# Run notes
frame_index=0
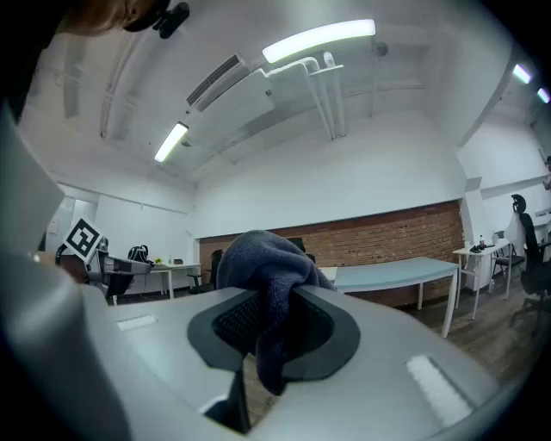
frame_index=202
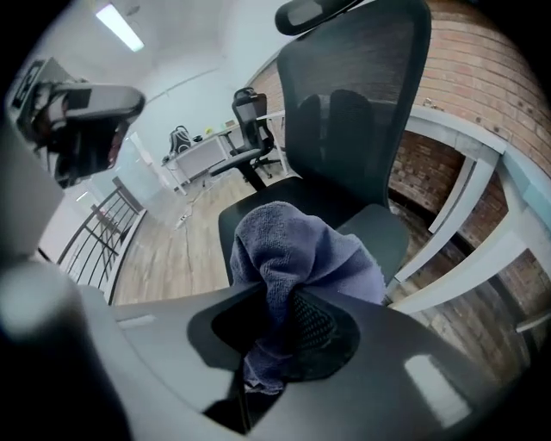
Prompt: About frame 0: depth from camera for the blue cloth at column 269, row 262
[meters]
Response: 0.10m

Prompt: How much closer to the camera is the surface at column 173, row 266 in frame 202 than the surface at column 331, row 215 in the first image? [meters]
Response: 0.63m

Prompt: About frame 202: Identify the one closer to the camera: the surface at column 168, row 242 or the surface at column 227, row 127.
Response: The surface at column 168, row 242

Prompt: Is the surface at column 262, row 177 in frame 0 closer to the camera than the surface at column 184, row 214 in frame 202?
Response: No

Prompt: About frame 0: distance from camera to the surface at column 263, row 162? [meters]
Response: 2.47m

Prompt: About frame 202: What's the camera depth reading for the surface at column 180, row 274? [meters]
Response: 1.03m

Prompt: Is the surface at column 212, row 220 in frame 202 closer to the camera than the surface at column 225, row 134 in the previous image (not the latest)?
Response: Yes

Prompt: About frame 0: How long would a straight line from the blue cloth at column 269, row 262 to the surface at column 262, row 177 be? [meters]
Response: 2.50m

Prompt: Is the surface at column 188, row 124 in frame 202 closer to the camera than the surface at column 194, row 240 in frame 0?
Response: Yes

